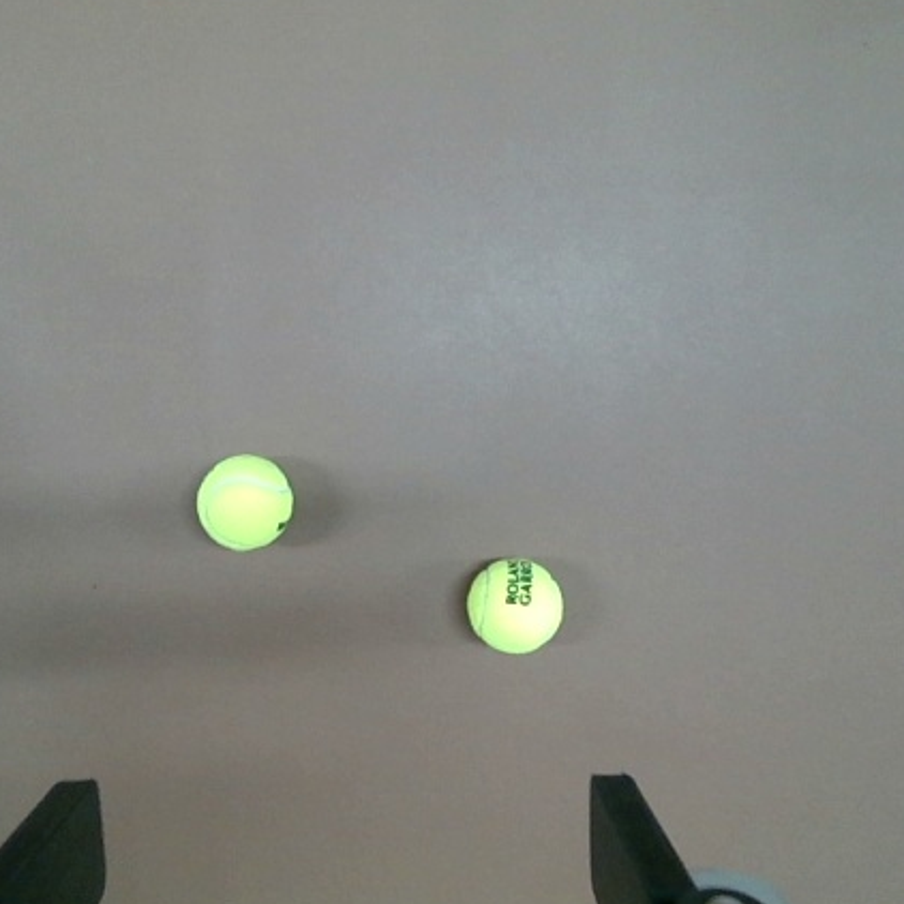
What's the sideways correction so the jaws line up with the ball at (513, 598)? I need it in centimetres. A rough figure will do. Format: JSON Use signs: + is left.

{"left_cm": -9}

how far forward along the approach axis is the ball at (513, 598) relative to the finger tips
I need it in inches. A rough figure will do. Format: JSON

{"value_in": 16}

